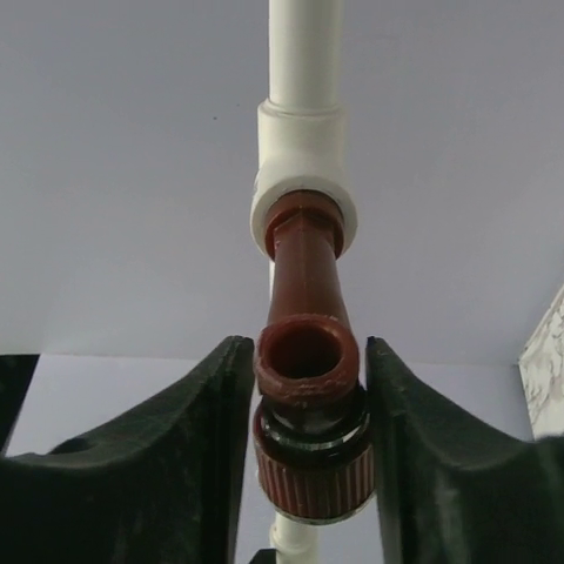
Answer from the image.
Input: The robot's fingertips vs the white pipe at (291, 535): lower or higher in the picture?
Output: higher
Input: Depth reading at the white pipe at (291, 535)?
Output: 33.4cm
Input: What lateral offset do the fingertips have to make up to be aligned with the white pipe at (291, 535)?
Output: left by 1.8cm
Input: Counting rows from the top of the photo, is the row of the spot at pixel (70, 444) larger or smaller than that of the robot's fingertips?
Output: larger
